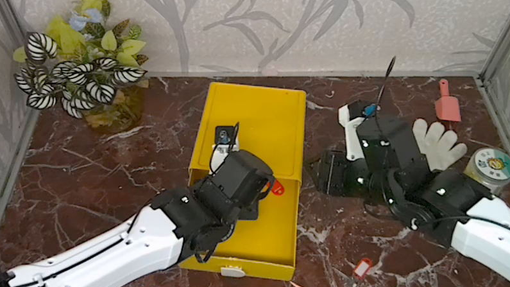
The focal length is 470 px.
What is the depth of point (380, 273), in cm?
90.3
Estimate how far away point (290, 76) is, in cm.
123.9
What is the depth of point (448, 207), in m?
0.537
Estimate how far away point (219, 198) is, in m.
0.616
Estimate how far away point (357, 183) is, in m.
0.667
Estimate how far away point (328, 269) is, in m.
0.905
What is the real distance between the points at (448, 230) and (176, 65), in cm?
86.7
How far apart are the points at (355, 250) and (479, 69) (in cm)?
65.4
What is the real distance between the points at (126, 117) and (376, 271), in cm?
64.2
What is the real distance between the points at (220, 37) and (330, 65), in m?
0.305
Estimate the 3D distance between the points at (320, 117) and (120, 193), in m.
0.498
